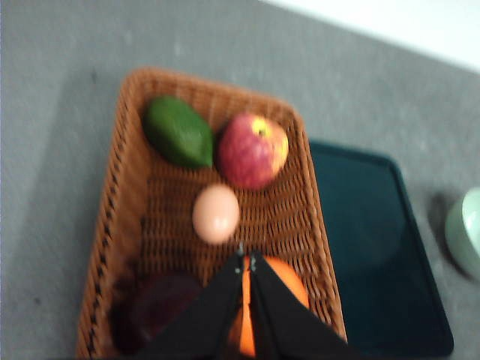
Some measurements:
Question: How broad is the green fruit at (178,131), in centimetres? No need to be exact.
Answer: 5 cm

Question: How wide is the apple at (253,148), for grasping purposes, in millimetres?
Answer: 69 mm

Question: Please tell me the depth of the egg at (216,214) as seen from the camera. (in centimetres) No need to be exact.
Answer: 30 cm

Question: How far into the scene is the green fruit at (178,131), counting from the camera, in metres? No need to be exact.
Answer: 0.32 m

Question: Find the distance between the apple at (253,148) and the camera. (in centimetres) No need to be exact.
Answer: 32 cm

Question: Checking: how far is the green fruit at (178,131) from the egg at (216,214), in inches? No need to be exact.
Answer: 3 in

